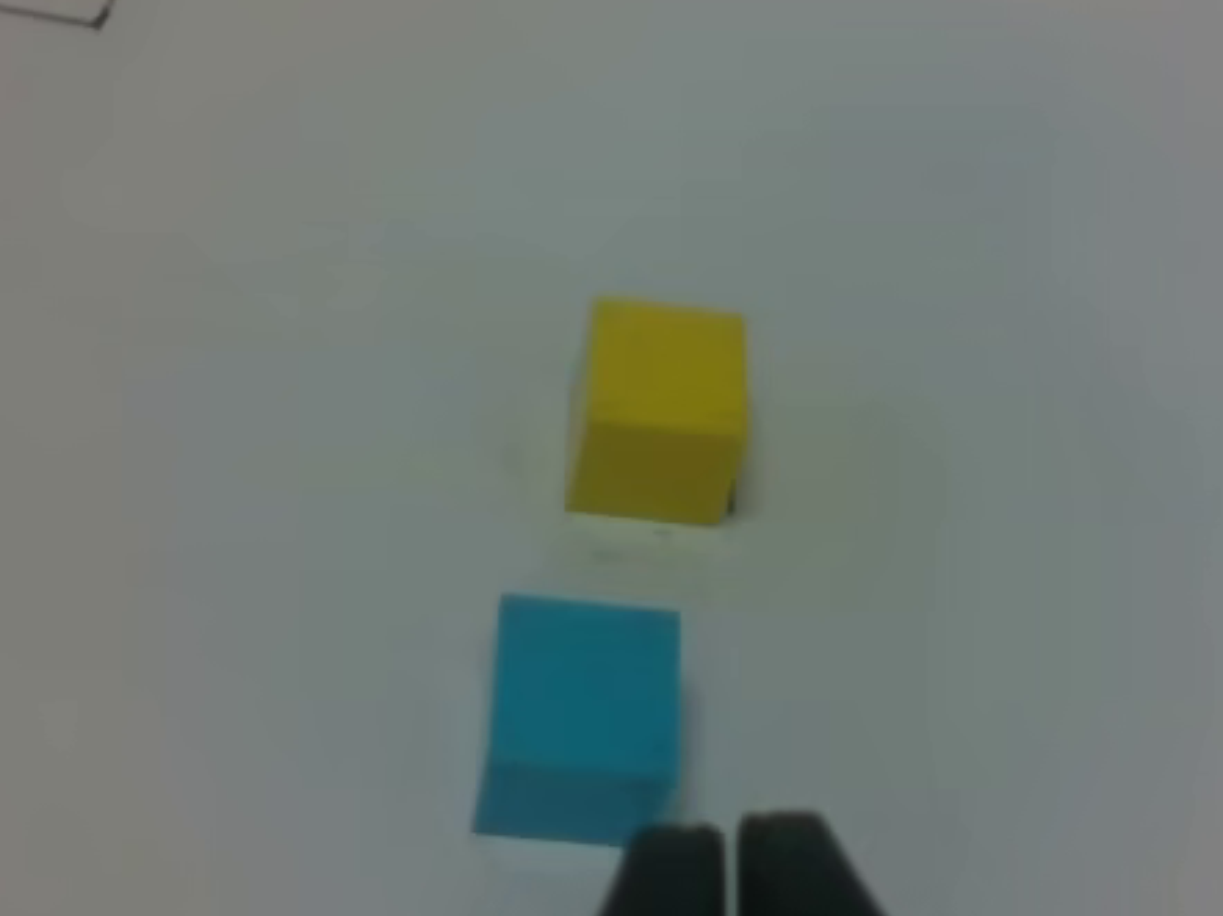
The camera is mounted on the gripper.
Q1. The yellow cube seen at (662, 416) stays where it is. Does the blue cube seen at (582, 743) need to move up or down in the image to get there?
A1. up

Q2. Does the width of the yellow cube seen at (662, 416) exceed 2 cm? True or false?
A2. true

Q3. is the blue cube seen at (582, 743) more than 6 cm across
True or false?
A3. false

